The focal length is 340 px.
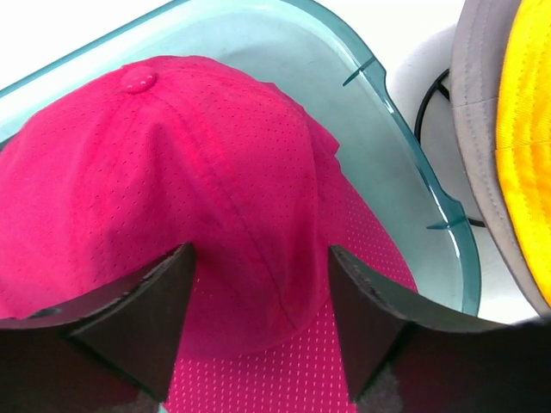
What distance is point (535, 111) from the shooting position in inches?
5.34

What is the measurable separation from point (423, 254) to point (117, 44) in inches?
7.97

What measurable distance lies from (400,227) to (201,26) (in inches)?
6.37

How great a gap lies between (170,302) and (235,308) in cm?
4.4

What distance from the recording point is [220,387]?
17.4cm

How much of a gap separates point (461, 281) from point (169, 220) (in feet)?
0.536

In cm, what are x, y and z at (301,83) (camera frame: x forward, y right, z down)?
(19.5, 1.6, -7.3)

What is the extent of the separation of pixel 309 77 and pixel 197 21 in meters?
0.066

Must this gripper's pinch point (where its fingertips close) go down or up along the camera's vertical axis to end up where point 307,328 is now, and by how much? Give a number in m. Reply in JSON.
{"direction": "down", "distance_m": 0.041}

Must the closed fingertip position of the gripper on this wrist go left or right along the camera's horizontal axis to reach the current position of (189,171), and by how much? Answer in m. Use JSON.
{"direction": "left", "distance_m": 0.026}

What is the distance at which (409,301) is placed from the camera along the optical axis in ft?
0.273

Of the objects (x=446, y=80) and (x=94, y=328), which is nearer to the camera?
(x=94, y=328)

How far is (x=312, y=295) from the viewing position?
16.3 cm

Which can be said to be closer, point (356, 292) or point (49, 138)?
point (356, 292)

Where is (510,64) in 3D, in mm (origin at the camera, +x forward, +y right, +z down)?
(141, 99, -61)

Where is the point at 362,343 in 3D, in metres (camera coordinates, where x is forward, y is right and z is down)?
(0.090, 0.024, 0.036)

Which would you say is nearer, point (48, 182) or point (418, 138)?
point (48, 182)

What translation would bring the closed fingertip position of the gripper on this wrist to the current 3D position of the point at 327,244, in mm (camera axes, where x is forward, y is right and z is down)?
(26, 33, 1)

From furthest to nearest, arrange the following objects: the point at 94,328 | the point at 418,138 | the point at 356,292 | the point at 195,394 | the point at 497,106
1. the point at 418,138
2. the point at 195,394
3. the point at 497,106
4. the point at 356,292
5. the point at 94,328

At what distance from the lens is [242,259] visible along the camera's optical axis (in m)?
0.139

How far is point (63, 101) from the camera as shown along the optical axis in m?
0.149

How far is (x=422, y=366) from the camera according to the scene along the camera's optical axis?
55mm

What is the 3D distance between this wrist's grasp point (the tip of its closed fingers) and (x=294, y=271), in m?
0.018

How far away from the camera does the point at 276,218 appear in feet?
0.461

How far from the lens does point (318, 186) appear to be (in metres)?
0.181

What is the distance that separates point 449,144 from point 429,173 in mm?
116

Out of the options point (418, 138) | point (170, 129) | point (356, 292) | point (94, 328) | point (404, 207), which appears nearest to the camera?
point (94, 328)
